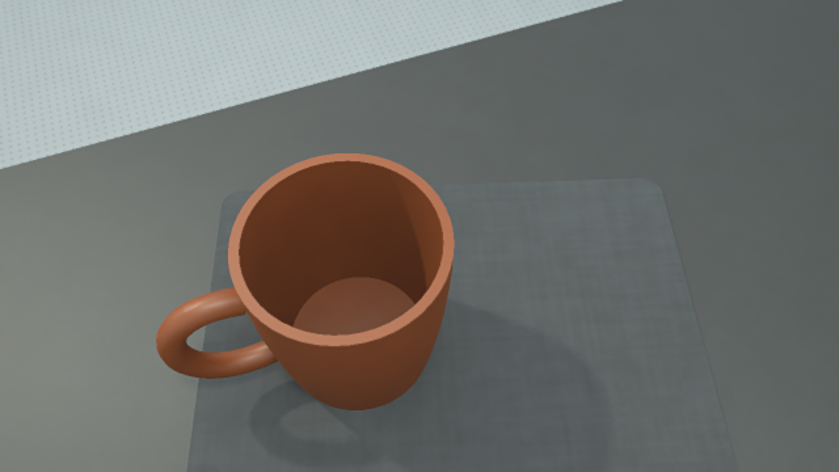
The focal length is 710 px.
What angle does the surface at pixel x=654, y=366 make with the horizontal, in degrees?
0°.
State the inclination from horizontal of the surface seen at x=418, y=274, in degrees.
84°.
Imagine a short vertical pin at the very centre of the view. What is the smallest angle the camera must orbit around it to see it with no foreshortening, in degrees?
58°.
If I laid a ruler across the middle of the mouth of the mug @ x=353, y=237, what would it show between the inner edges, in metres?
0.068 metres.
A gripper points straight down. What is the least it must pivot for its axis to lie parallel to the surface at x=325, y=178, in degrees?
1°.
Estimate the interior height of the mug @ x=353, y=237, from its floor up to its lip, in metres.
0.075 metres.
